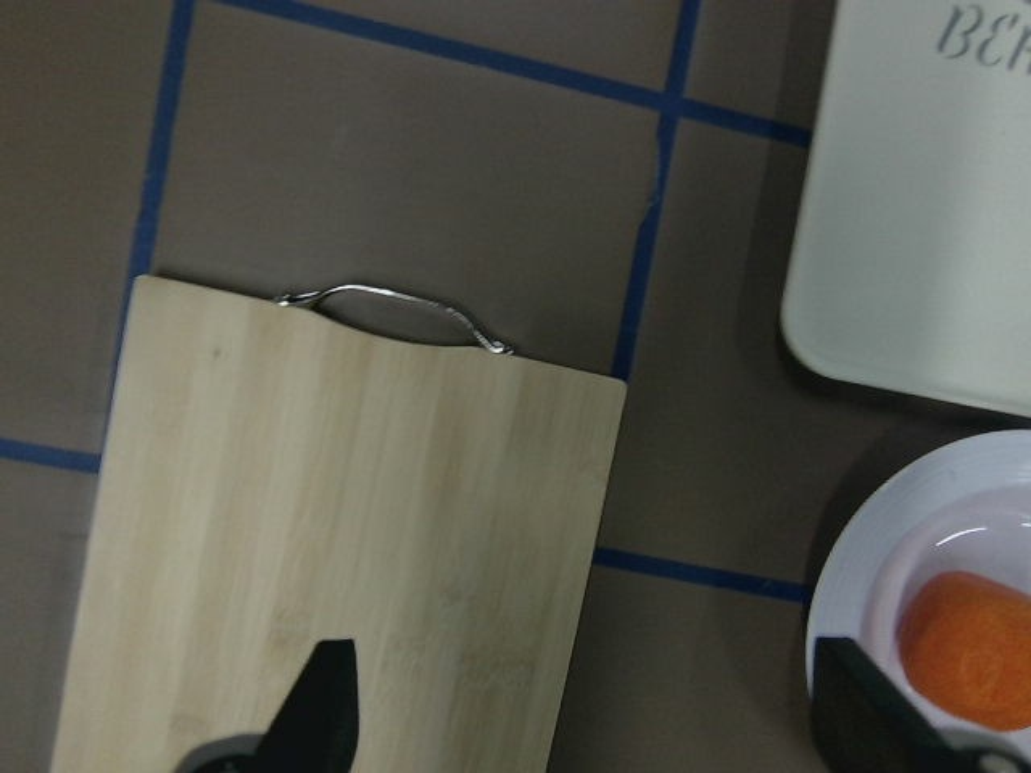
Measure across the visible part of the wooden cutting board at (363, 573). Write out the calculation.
Actual size ≈ 24.2 cm
Edge pixels: (94, 522), (577, 614)
Size in pixels = √((577 - 94)² + (614 - 522)²) = 492 px
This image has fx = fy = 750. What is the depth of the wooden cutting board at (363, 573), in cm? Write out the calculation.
Depth = focal length × actual size / size in pixels = 750 × 24.2 / 492 = 36.9 cm
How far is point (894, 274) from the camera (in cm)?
39.3
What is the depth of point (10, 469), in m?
0.364
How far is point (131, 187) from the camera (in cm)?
36.0
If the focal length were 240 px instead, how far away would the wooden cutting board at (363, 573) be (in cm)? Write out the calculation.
Depth = focal length × actual size / size in pixels = 240 × 24.2 / 492 = 11.8 cm
